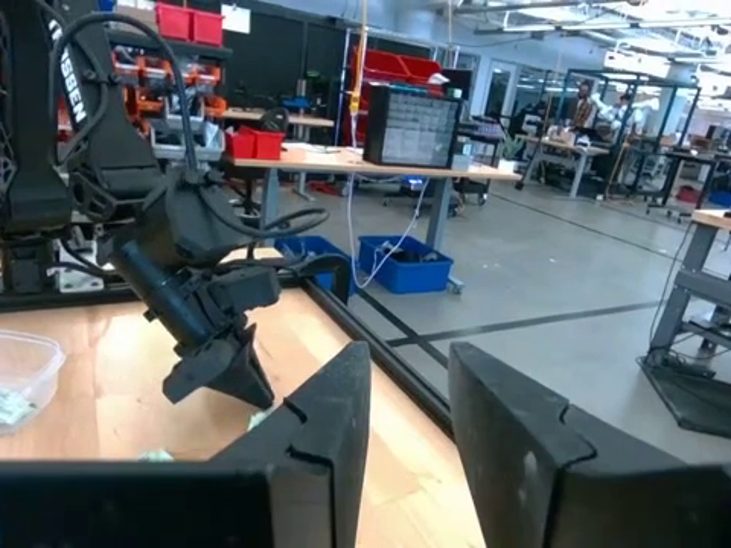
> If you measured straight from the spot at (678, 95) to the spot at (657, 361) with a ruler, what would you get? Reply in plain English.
They're about 4.23 m apart.
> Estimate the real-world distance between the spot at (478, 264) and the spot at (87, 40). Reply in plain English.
The distance is about 3.42 m.
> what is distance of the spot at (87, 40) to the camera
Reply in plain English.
Somewhere near 0.42 m.
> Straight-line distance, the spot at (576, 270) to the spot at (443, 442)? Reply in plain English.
Roughly 3.70 m.
